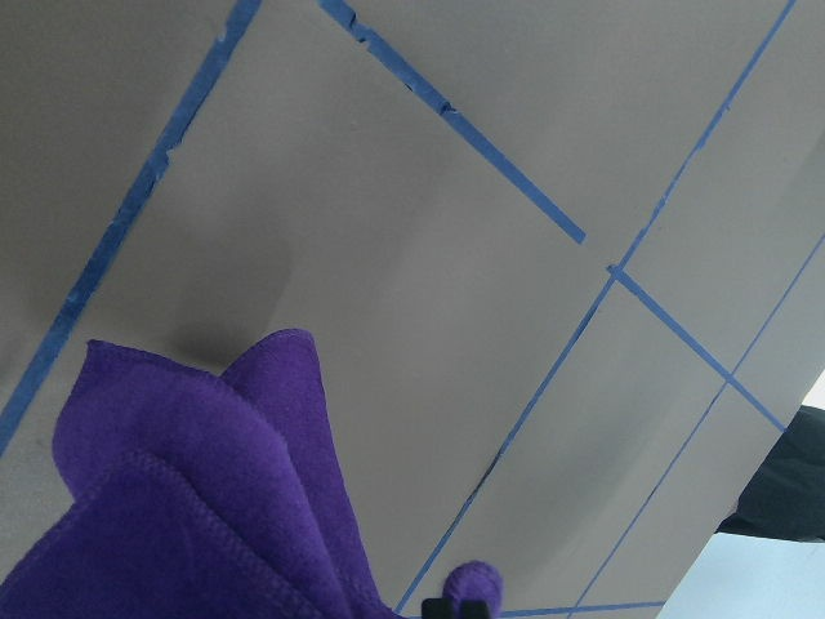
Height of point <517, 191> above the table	0.0 inches
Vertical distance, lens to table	11.6 inches
